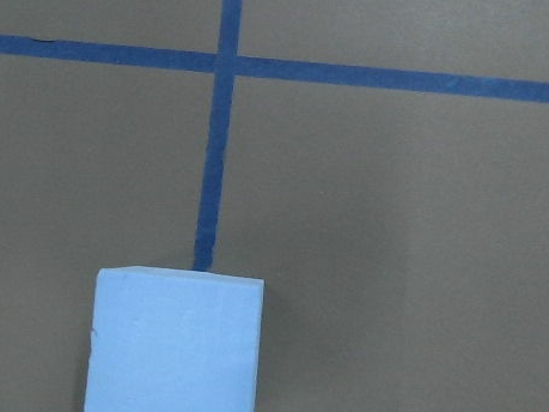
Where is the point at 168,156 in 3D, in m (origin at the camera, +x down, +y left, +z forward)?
(-0.024, 0.051, 0.263)

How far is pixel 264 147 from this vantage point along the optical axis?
0.865 ft

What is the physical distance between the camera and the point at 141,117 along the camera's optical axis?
0.264 m

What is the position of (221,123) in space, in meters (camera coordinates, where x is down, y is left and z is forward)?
(-0.040, 0.025, 0.264)

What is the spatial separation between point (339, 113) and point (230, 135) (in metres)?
0.053

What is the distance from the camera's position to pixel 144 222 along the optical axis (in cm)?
26.0

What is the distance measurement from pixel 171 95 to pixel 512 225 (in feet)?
0.559

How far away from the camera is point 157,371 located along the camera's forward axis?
0.635ft

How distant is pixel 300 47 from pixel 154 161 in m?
0.089

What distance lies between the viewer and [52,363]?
0.834 feet

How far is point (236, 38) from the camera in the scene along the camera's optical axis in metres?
0.268

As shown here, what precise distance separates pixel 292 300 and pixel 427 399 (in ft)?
0.242

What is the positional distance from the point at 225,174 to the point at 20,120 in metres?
0.105

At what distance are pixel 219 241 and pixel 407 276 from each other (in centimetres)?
8.8

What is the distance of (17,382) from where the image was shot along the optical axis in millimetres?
253

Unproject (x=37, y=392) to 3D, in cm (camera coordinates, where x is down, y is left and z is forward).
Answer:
(8.8, 11.1, 25.3)

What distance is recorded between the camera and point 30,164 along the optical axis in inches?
10.31

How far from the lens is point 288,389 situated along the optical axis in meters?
0.254
